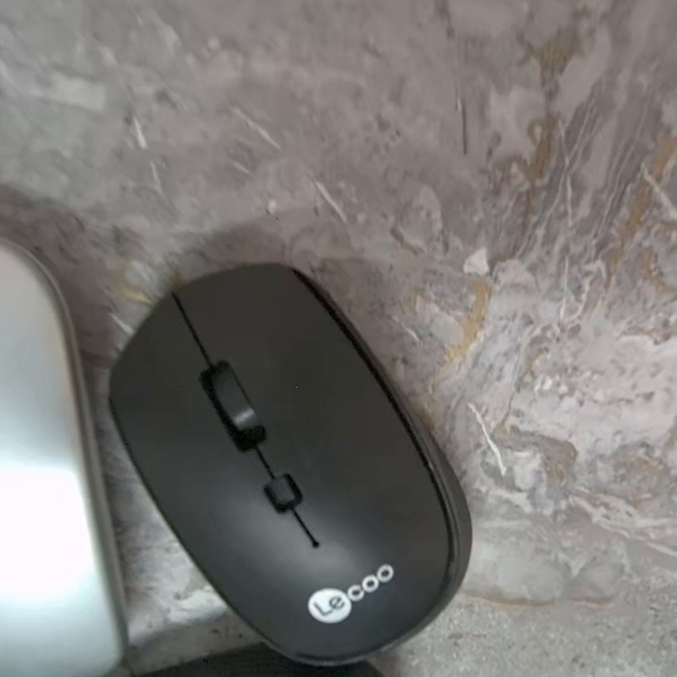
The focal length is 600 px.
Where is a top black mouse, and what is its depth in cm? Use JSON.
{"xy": [303, 485], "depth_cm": 12.6}
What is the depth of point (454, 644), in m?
0.18
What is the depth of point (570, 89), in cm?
13.1
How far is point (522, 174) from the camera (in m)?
0.14
